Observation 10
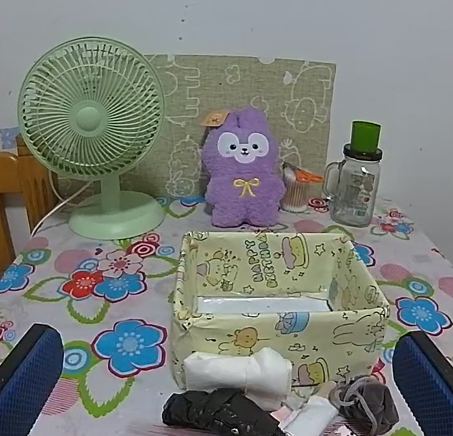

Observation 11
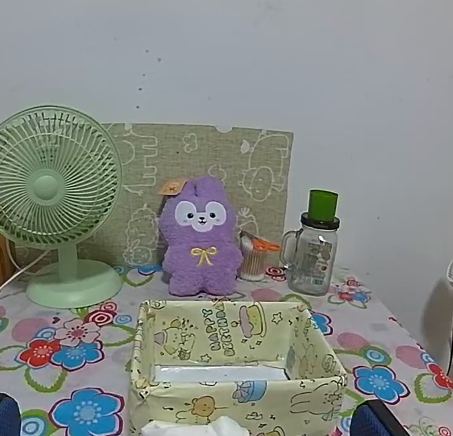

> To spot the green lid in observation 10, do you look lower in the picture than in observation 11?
no
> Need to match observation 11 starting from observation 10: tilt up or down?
up
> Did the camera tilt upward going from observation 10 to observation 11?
yes
